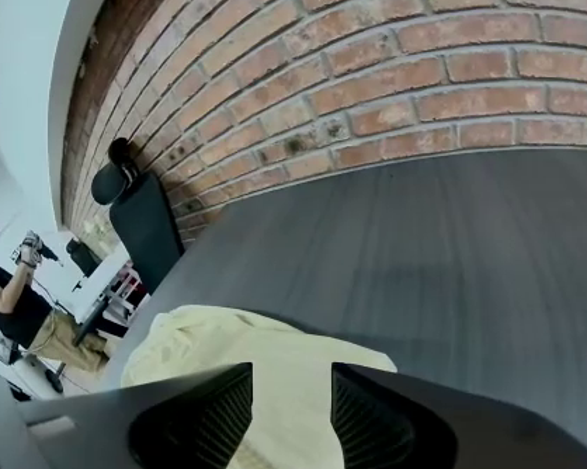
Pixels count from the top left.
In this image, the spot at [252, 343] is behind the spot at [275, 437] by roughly 85 mm.
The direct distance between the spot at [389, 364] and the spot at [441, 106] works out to 399 mm.
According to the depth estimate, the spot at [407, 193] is 305 mm from the camera.
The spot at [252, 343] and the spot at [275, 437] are 102 mm apart.
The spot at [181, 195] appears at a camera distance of 729 mm.
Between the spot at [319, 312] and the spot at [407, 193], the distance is 229 mm.
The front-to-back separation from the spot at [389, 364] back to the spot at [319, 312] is 75 mm.
